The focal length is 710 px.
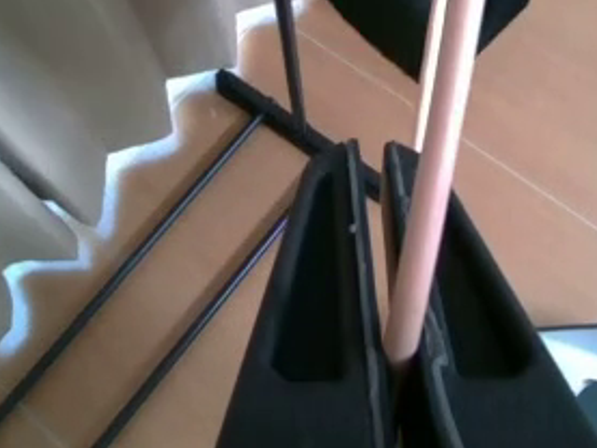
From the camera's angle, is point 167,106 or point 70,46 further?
point 167,106

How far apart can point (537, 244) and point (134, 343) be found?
2.277ft

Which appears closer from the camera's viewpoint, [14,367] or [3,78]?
[3,78]

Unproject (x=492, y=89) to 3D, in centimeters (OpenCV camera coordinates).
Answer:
(36.2, -25.2, 129.1)

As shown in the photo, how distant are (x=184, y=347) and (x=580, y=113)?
81.7cm

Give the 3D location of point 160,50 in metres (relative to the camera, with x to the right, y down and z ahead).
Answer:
(-0.237, -0.299, 1.204)

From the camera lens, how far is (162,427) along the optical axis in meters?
1.12

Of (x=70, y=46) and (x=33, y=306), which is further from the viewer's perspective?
(x=33, y=306)

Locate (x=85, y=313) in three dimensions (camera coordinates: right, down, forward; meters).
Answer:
(-0.357, 0.149, 1.190)

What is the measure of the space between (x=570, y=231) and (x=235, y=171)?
0.59 metres

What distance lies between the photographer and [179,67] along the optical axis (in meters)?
1.26

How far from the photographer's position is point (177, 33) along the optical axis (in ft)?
3.83

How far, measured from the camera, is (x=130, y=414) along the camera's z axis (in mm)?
1125

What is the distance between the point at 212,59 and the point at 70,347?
1.829ft

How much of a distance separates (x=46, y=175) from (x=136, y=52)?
0.24 meters

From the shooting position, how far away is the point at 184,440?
1109 mm

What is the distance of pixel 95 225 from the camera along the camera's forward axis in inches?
47.87

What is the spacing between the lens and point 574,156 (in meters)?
1.23

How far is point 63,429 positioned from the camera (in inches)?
44.53

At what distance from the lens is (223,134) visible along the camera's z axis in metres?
1.30

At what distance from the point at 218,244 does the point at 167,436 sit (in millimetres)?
323
